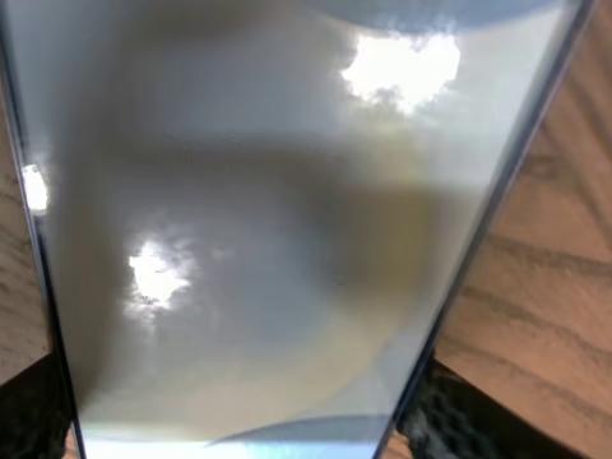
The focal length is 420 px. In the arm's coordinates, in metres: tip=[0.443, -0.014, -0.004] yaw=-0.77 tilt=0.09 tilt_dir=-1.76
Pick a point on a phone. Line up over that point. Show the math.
Phone: at (268, 145)
Where the gripper would land: (241, 369)
Offset right in the image ≈ 0.004 m
Offset up in the image ≈ 0.054 m
Image right, in the arm's axes = (cos(yaw), sin(yaw)) = (cos(-0.77), sin(-0.77)) = (0.718, -0.696)
Image up, in the arm's axes = (-sin(yaw), cos(yaw)) = (0.696, 0.718)
Move = offset right · image right + offset up · image up = 0.004 · (0.718, -0.696) + 0.054 · (0.696, 0.718) = (0.040, 0.036) m
Goal = tip + move = (0.443, -0.014) + (0.040, 0.036) = (0.483, 0.022) m
Distance to move = √(0.040² + 0.036²) = 0.054 m
Lined up already (within 0.02 m)? 0.054 ≥ 0.02, so no
